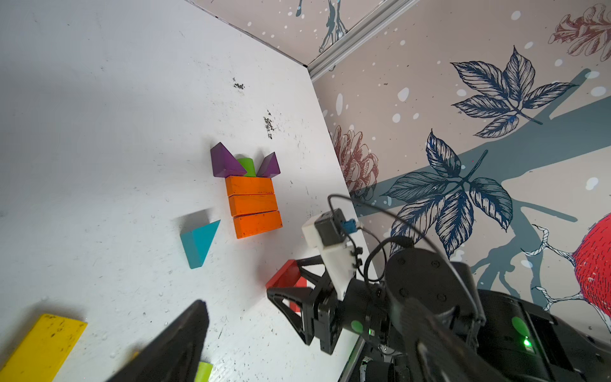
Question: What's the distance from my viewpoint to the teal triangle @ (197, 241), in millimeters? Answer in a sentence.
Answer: The depth is 248 mm.

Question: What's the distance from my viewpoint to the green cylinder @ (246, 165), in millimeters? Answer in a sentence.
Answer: The depth is 362 mm.

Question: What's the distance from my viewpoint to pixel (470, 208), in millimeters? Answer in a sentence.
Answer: The depth is 549 mm.

